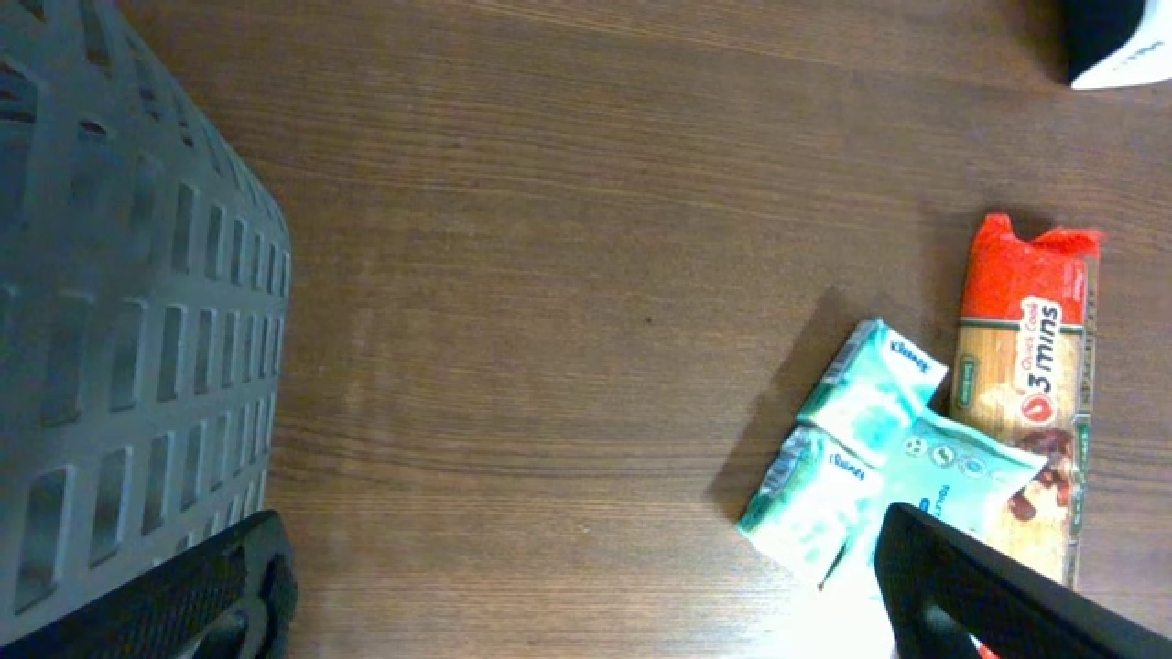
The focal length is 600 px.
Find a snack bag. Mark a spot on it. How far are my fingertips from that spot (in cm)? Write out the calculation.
Where the fingertips would meet: pixel (582, 540), depth: about 9.5 cm
Snack bag: pixel (1022, 374), depth: about 36.3 cm
Forward = object depth - fingertip depth = 36.3 - 9.5 = 26.8 cm
Right of the fingertips: about 26.9 cm
Down from the fingertips: about -0.7 cm
Total distance = sqrt(forward^2 + right^2 + down^2) = sqrt(26.8^2 + 26.9^2 + (-0.7)^2) = 38.0 cm
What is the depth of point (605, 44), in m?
0.360
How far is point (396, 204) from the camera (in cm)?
33.6
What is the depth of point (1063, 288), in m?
0.361
